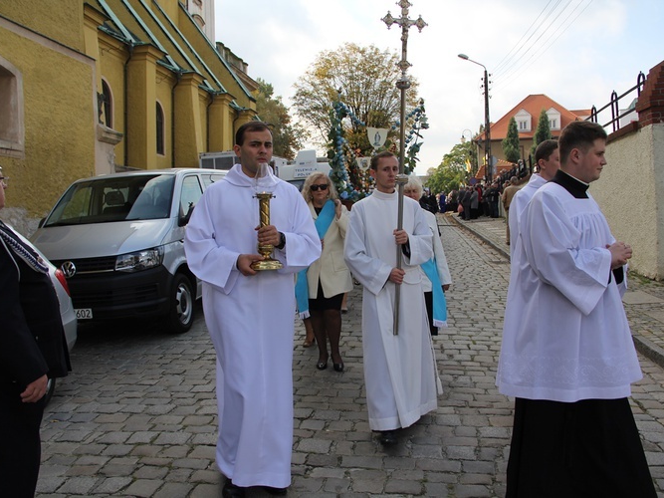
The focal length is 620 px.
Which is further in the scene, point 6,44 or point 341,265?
point 6,44

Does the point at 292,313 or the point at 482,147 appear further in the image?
the point at 482,147

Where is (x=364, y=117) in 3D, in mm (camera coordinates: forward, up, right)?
(42278, 9041, 2257)

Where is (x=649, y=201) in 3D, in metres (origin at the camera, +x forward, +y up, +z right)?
(9.97, 0.77, 5.18)

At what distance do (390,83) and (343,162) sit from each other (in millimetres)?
35540

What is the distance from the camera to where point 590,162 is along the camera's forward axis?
3109mm

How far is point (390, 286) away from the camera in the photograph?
451cm

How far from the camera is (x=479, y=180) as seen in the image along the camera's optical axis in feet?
139

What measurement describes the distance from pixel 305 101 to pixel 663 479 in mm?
45123

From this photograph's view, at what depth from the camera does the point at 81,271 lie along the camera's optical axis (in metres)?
7.10

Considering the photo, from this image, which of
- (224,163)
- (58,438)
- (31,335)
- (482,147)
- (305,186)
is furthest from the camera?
(482,147)

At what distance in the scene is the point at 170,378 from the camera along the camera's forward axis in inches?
236

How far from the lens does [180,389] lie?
5.63m

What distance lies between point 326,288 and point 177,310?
100.0 inches

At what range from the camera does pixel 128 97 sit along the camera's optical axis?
22107 mm

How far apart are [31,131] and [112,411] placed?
7770 mm

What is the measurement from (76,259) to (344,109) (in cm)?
409

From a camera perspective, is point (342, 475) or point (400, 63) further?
point (400, 63)

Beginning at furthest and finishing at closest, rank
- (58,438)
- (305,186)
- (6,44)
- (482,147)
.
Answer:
1. (482,147)
2. (6,44)
3. (305,186)
4. (58,438)

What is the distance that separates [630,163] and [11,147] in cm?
1069

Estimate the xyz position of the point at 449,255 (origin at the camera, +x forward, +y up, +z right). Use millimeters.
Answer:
(16211, -170, 3097)

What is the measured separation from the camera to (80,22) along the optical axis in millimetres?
12424

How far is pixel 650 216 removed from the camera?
32.7 ft
